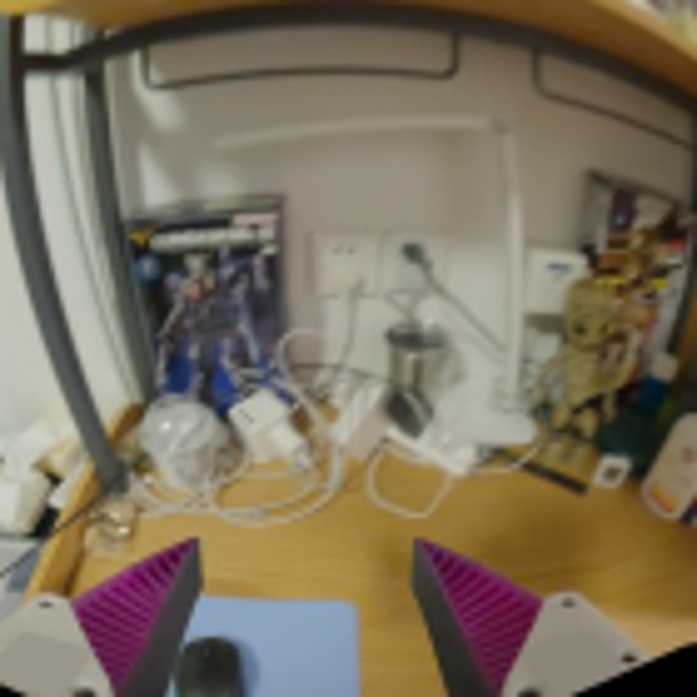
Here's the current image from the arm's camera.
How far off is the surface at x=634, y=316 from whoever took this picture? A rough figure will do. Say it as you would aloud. Twenty-one inches
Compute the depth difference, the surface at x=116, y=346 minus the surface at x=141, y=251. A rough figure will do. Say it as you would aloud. Four inches
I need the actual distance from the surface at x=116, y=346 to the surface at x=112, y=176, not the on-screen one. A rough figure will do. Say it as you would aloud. Ten inches
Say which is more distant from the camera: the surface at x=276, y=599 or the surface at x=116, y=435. The surface at x=116, y=435
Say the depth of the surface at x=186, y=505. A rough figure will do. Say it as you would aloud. Nineteen inches
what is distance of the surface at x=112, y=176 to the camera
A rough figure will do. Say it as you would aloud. Eighteen inches
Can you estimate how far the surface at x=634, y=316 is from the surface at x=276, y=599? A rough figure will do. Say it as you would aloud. Twenty-four inches
